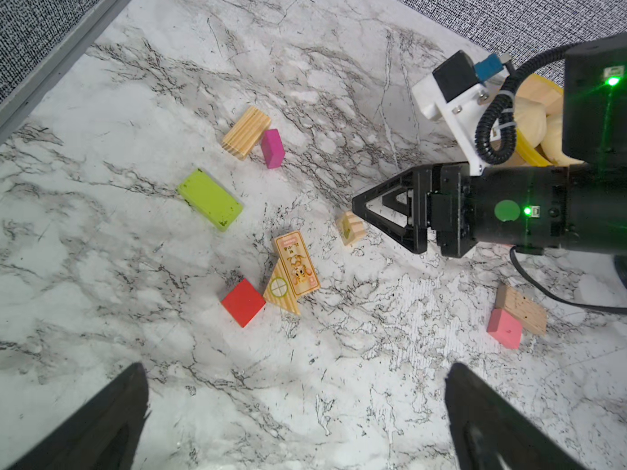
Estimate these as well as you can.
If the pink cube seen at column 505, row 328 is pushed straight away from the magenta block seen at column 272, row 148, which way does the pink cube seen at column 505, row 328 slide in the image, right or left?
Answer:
Right.
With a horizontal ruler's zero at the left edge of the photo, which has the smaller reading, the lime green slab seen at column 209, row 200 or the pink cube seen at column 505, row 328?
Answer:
The lime green slab.
